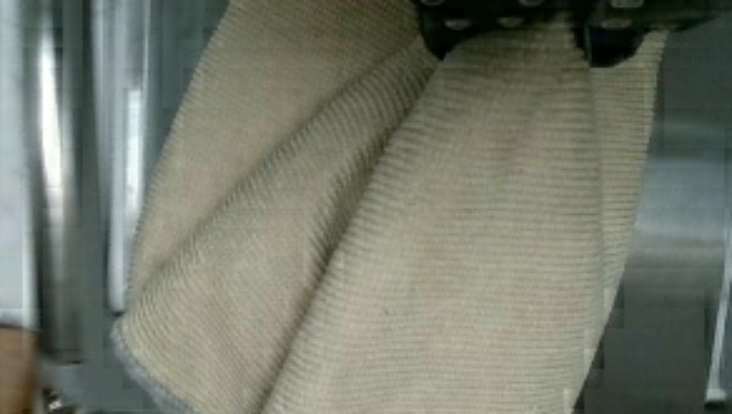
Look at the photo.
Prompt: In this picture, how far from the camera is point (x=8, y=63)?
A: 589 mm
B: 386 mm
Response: B

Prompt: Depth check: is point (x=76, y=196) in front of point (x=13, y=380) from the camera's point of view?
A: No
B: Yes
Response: B

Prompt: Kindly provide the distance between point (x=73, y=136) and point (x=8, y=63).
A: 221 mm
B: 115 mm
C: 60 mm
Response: A

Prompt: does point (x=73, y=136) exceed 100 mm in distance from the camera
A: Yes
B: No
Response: A

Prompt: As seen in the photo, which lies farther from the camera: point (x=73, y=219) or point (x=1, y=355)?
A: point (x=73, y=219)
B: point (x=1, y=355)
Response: B

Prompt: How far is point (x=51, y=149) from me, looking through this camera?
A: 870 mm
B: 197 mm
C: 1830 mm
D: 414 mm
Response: B

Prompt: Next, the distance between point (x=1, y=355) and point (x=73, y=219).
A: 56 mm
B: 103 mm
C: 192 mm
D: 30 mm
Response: C

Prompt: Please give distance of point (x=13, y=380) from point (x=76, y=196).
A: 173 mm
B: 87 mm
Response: A

